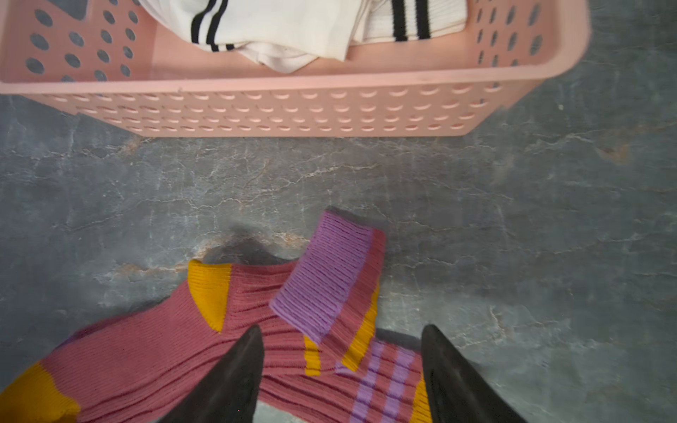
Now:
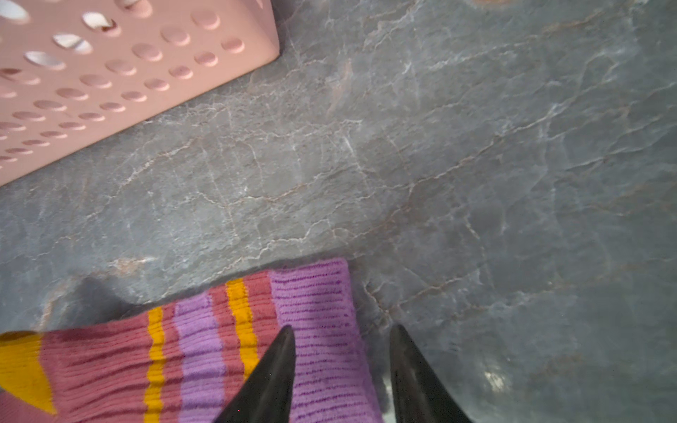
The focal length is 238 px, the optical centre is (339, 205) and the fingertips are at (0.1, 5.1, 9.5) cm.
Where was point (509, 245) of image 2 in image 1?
[592, 309]
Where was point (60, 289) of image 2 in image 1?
[219, 241]
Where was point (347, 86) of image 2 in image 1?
[507, 172]
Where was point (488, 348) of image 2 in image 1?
[565, 370]
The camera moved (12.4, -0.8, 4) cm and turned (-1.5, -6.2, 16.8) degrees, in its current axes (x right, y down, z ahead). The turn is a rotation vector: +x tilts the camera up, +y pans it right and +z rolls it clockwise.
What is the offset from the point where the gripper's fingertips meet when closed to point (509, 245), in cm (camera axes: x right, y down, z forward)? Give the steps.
Match in image 1: (592, 309)
Lens distortion: small
With the camera's turn undone = (592, 309) rotated by (1.5, 6.2, -16.8) degrees = (674, 224)
Parallax in x = 674 - 509 = 165 px
Pixels from centre = 674 - 339 = 335 px
Depth = (focal length · move right - pixels from centre · move ahead) / parallax = (238 · 12.4 - 335 · 4) / 165 = (2951.2 - 1340) / 165 = 1611.2 / 165 = 9.8 cm
Right of the camera = (x - centre x) · depth / focal length = (509 - 339) · 9.8 / 238 = 7.0 cm
Down from the camera = (y - centre y) · depth / focal length = (245 - 205) · 9.8 / 238 = 1.6 cm
From the fingertips = (right, down, depth) - fingertips = (7.0, 1.6, 9.8) - (0.1, 5.1, 9.5) = (6.9, -3.5, 0.3) cm
Is that point where the fingertips would close? no
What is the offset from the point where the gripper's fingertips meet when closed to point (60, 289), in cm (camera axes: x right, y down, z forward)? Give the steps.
Match in image 1: (219, 241)
Lens distortion: small
With the camera's turn undone = (219, 241) rotated by (1.5, 6.2, -16.8) degrees = (264, 261)
Parallax in x = 264 - 60 = 204 px
Pixels from centre = 264 - 339 = -75 px
Depth = (focal length · move right - pixels from centre · move ahead) / parallax = (238 · 12.4 - (-75) · 4) / 204 = (2951.2 - (-300)) / 204 = 3251.2 / 204 = 15.9 cm
Right of the camera ≈ -18.7 cm
Down from the camera ≈ 5.3 cm
From the fingertips = (right, down, depth) - fingertips = (-18.7, 5.3, 15.9) - (0.1, 5.1, 9.5) = (-18.8, 0.2, 6.4) cm
Is that point where the fingertips would close? no
